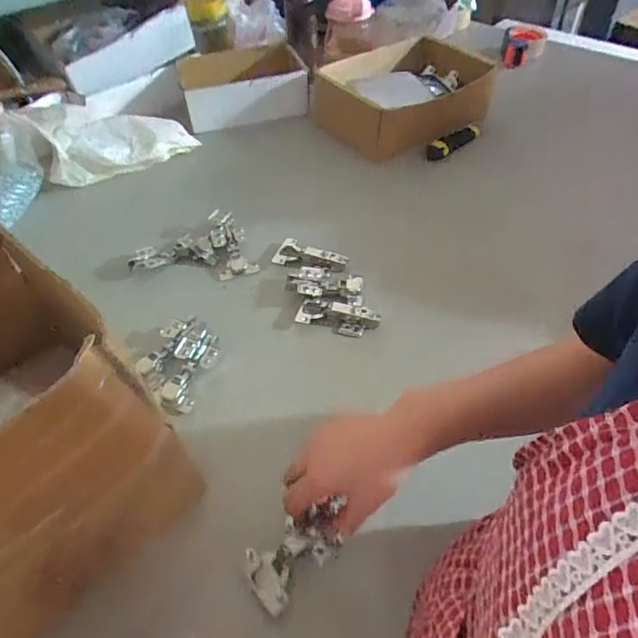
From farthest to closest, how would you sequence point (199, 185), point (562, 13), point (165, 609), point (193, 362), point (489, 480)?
point (562, 13)
point (199, 185)
point (193, 362)
point (489, 480)
point (165, 609)

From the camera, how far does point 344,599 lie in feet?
1.538

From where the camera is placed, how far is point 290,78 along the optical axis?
1002 millimetres

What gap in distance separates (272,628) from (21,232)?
0.786 m

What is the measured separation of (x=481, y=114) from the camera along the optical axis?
3.715 feet

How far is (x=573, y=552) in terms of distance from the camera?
0.203 meters

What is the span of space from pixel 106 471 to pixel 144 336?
1.079 ft

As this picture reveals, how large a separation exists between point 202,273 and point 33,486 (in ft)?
1.510

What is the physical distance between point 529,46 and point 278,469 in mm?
1176

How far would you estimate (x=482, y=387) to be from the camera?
1.400 feet

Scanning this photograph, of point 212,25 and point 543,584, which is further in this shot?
point 212,25

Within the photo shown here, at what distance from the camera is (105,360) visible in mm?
354

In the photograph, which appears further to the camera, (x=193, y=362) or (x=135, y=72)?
(x=135, y=72)

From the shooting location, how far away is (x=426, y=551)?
47.8 centimetres

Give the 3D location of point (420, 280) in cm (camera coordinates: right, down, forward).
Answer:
(28.1, -10.7, 139.6)

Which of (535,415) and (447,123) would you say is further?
(447,123)

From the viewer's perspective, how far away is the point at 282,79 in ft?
3.279

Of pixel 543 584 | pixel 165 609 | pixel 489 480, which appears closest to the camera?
pixel 543 584

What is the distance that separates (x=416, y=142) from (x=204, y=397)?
796 millimetres

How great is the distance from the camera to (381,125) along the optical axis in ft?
3.303

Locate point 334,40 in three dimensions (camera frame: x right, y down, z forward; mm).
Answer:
(41, -713, 1297)

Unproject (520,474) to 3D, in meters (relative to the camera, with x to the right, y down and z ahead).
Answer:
(0.107, 0.082, 0.268)

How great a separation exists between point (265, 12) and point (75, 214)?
85.2 cm
